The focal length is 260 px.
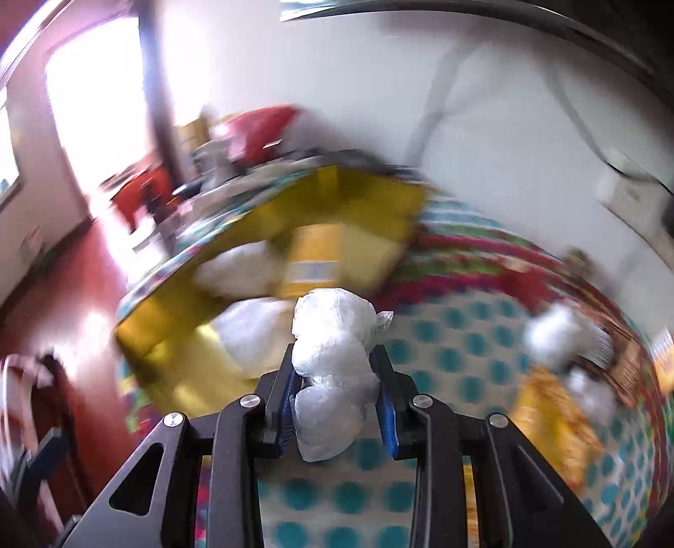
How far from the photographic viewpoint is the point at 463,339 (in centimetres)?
21.1

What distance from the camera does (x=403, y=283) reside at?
258mm

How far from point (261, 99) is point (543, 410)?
0.826m

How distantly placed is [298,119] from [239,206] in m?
0.306

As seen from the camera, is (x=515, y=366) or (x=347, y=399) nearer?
(x=347, y=399)

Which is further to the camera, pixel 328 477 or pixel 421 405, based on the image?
pixel 328 477

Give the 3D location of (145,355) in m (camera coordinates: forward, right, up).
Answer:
(0.190, -0.180, -0.065)

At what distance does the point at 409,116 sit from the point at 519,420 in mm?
435

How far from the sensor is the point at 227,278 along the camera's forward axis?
211 millimetres

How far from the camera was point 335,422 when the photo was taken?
0.280 feet

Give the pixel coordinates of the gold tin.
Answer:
[253,236]

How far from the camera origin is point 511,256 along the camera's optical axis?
28.8 centimetres

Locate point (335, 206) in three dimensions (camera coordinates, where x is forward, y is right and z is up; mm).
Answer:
(354, 0, 112)

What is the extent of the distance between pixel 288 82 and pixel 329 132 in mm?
181

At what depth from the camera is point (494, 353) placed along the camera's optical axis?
0.653 ft

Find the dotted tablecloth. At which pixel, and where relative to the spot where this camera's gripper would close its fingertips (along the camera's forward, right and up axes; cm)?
(455, 363), offset (6.7, 10.0, -2.8)

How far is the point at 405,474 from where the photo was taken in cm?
13.9

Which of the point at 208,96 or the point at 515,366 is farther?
the point at 208,96

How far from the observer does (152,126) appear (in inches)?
50.70
